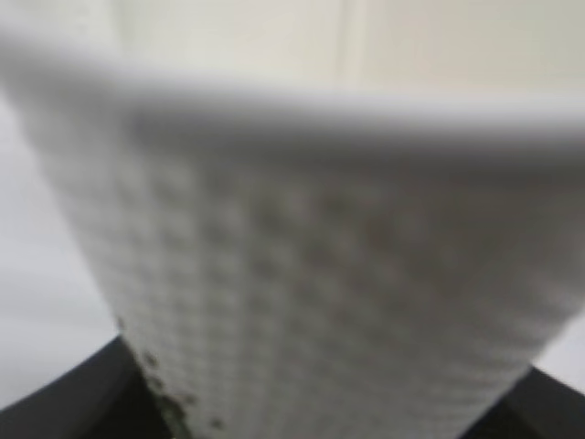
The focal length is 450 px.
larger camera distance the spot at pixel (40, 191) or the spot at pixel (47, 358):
The spot at pixel (40, 191).
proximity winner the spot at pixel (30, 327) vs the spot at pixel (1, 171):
The spot at pixel (30, 327).
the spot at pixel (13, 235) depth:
10.4 inches.
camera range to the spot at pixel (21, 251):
10.0 inches.
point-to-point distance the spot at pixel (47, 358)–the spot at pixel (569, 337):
10.2 inches.
